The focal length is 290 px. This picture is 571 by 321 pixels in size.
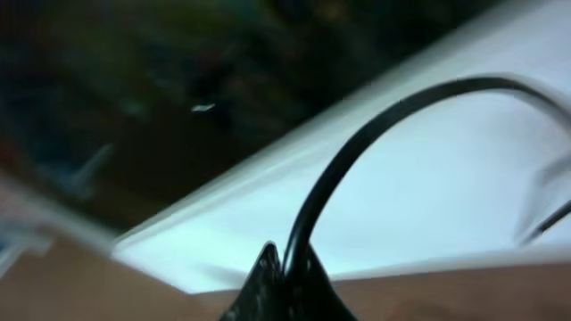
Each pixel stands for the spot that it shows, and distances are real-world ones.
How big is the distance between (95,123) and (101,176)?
15.24 inches

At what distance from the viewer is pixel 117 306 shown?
101.9 cm

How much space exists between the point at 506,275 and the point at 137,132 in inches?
77.57

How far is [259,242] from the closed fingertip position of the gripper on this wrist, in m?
0.616

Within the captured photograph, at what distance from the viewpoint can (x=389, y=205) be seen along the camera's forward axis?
45.4cm

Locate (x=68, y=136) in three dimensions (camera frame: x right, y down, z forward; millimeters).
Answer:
(-1528, -159, 2042)

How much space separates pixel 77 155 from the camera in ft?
6.816

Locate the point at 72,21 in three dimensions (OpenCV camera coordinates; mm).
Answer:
(-1165, -762, 1589)

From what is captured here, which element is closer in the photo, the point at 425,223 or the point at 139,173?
the point at 425,223

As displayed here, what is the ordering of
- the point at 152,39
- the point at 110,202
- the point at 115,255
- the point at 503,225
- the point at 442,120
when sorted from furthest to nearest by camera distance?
the point at 110,202 → the point at 152,39 → the point at 115,255 → the point at 503,225 → the point at 442,120

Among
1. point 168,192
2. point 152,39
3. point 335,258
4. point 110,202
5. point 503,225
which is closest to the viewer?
point 503,225

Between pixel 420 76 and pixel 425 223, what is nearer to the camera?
pixel 420 76

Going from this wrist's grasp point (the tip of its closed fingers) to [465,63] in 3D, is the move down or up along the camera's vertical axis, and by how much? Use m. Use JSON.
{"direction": "up", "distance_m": 0.133}

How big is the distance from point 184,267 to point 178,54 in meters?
1.080

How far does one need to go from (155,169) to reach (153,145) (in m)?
0.180

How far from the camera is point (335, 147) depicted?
40.1cm

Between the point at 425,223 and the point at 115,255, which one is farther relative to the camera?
the point at 115,255

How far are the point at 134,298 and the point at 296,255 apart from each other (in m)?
1.229

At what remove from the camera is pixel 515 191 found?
0.368m

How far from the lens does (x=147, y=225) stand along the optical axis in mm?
820

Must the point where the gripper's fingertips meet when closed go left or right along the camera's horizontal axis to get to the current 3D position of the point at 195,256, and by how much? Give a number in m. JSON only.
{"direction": "left", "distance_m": 0.267}

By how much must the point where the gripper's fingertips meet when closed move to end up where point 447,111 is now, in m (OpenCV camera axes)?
(0.178, -0.087, 0.216)

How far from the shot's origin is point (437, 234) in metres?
0.479

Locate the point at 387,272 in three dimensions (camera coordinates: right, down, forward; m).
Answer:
(0.228, 0.246, 0.625)

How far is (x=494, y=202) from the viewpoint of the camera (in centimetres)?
39.2

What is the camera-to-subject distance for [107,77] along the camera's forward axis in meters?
1.759

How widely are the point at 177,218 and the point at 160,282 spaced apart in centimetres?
59.7
